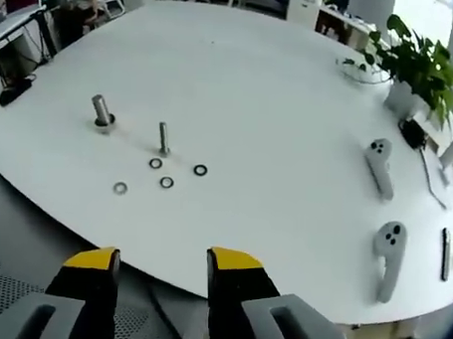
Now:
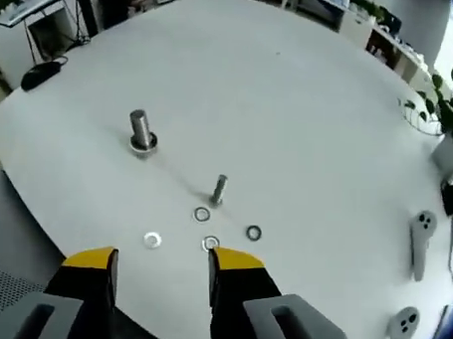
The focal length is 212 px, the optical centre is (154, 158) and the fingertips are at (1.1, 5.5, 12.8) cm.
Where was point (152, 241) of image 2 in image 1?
[120, 190]
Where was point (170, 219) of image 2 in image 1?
[131, 171]
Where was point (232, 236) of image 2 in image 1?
[183, 175]
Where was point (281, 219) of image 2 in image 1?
[226, 158]
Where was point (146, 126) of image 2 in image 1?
[105, 108]
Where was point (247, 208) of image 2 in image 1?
[193, 152]
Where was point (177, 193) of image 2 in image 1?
[135, 152]
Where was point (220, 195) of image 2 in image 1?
[166, 142]
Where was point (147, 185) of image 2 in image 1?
[111, 150]
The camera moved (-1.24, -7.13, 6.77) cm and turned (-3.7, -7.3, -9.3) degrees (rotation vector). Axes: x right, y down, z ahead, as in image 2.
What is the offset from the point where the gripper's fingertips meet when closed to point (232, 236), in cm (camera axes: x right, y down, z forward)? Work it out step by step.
Same point in image 1: (183, 175)
Lens distortion: too large to triangulate
Depth by eye: about 20.7 cm
Right of the camera: about 8.4 cm
Down from the camera: about 8.4 cm
Offset = (right, down, depth) - fingertips = (8.4, 8.4, 20.7) - (1.1, 5.5, 12.8) = (7.3, 2.9, 7.9) cm
Is that point where the fingertips would close? no
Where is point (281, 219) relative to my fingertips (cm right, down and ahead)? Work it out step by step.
Same point in image 1: (226, 158)
Lens distortion: too large to triangulate
Depth by eye: about 20.7 cm
Right of the camera: about 14.7 cm
Down from the camera: about 7.1 cm
Offset = (right, down, depth) - fingertips = (14.7, 7.1, 20.7) - (1.1, 5.5, 12.8) = (13.6, 1.6, 7.9) cm
Is that point where the fingertips would close? no
